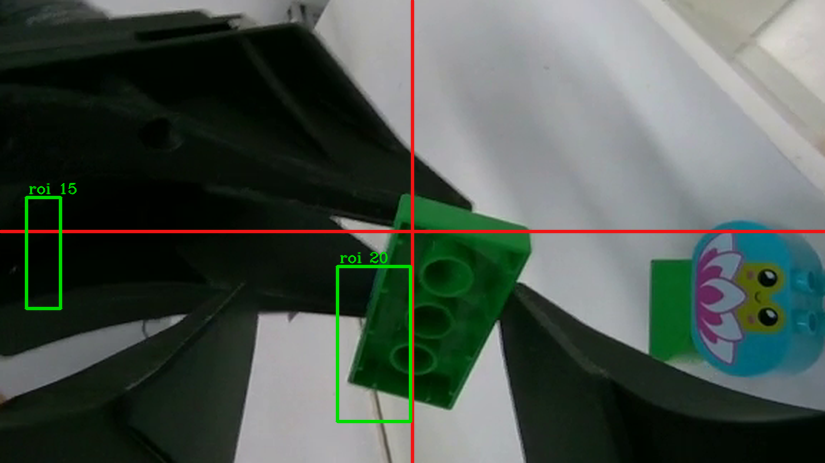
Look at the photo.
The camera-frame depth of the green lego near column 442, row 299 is 6 inches.
